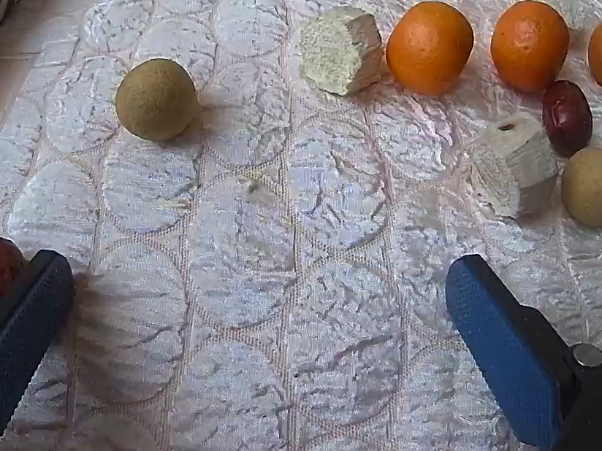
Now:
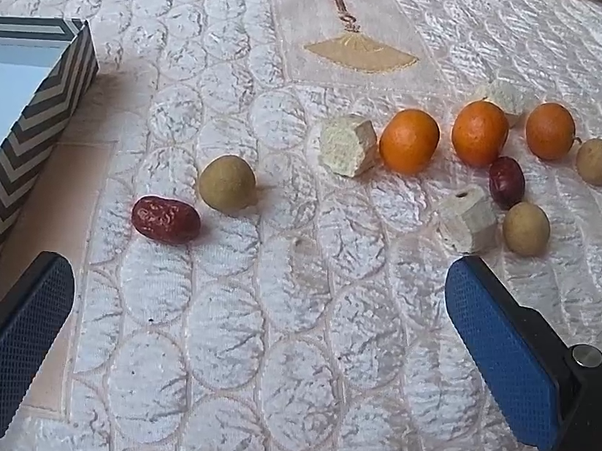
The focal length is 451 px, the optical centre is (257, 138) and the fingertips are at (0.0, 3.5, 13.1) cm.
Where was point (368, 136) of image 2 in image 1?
[367, 35]
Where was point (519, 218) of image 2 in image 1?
[588, 170]
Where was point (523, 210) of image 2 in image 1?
[593, 158]
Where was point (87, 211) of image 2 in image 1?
out of view
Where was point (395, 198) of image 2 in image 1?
[407, 128]
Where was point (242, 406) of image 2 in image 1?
[143, 432]
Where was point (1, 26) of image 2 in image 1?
out of view
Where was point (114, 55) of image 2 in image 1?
out of view
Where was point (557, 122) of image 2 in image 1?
out of view
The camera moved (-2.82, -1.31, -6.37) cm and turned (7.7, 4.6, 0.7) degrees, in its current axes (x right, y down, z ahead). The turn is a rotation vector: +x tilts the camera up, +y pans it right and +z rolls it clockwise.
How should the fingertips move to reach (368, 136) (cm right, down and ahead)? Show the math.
Same point in image 1: (367, 35)
Lens distortion: small
With the camera's turn undone = (367, 35) rotated by (-7.7, -4.6, -0.7) degrees = (327, 97)
Disparity in x = 327 - 368 = -41 px
Pixels from centre = 327 - 257 = 70 px
Depth = (focal length * move right - pixels from centre * move ahead) / disparity = (451 * (-2.82) - 70 * (-6.37)) / (-41) = (-1271.82 - (-445.9)) / (-41) = -825.92 / (-41) = 20.1 cm
Right of the camera = (x - centre x) * depth / focal length = (368 - 257) * 20.1 / 451 = 4.9 cm
Down from the camera = (y - centre y) * depth / focal length = (136 - 138) * 20.1 / 451 = -0.1 cm
From the fingertips = (right, down, depth) - fingertips = (4.9, -0.1, 20.1) - (0.0, 3.5, 13.1) = (4.9, -3.6, 7.0) cm
Would closing now pinch that exact spot? no
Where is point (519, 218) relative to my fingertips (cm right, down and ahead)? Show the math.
Same point in image 1: (588, 170)
Lens distortion: too large to triangulate
Depth: about 17.9 cm
Right of the camera: about 12.0 cm
Down from the camera: about 3.7 cm
From the fingertips = (right, down, depth) - fingertips = (12.0, 3.7, 17.9) - (0.0, 3.5, 13.1) = (12.0, 0.2, 4.8) cm
Would closing now pinch that exact spot? no
